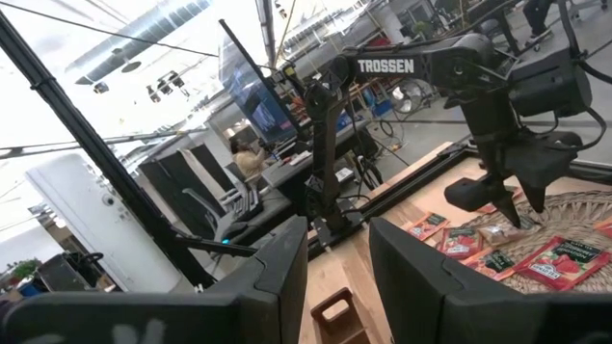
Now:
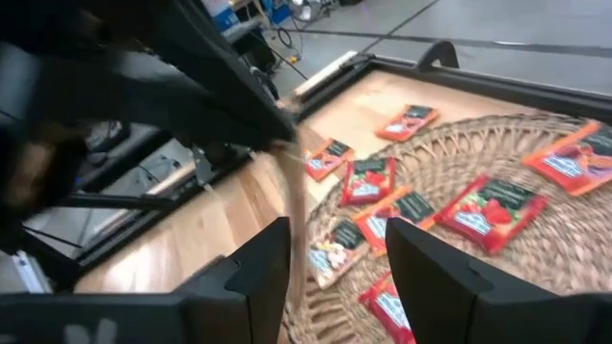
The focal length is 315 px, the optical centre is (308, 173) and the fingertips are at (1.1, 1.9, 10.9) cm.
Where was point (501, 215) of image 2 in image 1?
[570, 266]
